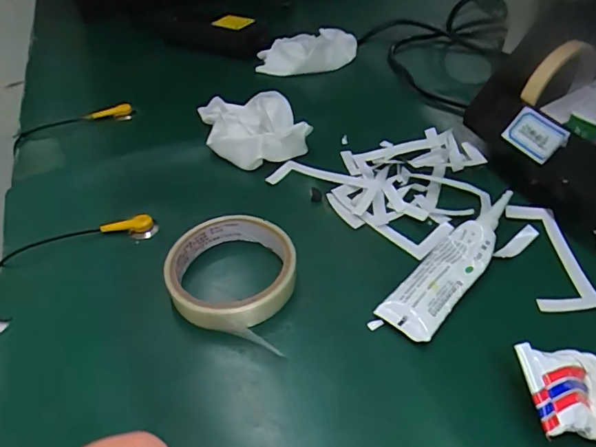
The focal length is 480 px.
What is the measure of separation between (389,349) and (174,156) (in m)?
0.277

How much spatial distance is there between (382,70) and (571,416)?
47.4 cm

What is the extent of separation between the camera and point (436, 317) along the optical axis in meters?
0.316

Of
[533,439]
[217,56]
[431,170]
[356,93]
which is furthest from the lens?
[217,56]

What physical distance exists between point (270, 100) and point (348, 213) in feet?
0.561

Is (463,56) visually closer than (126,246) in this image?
No

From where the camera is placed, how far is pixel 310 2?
0.777m

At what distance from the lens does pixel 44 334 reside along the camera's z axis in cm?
38.6

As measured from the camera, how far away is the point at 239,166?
44.4 cm

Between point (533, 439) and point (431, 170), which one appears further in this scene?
point (431, 170)

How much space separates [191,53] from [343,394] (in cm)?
53.4

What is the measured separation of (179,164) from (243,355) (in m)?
0.221

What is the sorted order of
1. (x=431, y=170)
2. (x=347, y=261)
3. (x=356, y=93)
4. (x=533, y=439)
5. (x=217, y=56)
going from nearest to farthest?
(x=533, y=439) < (x=347, y=261) < (x=431, y=170) < (x=356, y=93) < (x=217, y=56)

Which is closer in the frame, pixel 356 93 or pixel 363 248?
pixel 363 248

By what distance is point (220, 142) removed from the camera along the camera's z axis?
44.8cm

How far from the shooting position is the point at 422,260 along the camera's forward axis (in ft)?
1.158

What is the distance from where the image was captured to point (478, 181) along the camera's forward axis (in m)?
0.432

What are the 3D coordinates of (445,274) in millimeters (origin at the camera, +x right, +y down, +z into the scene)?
(105, 36, 337)

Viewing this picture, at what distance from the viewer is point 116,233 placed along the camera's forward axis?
1.269 feet

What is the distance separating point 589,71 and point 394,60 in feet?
0.794

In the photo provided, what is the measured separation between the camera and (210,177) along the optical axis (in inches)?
17.51

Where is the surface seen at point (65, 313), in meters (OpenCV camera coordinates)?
(-0.188, 0.073, 0.385)

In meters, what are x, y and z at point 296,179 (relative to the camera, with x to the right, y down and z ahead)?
(-0.001, -0.041, 0.443)
